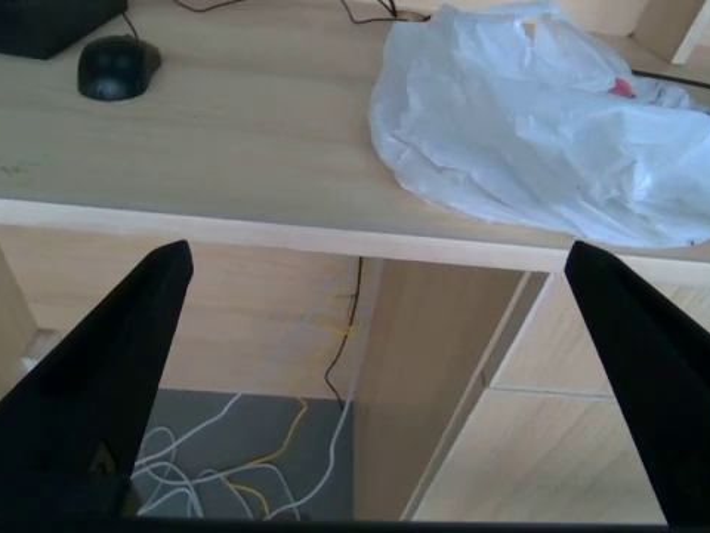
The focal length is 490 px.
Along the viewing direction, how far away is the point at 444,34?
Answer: 29.8 centimetres
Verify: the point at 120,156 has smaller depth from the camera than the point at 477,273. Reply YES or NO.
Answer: YES
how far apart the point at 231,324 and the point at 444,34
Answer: 84.9 centimetres
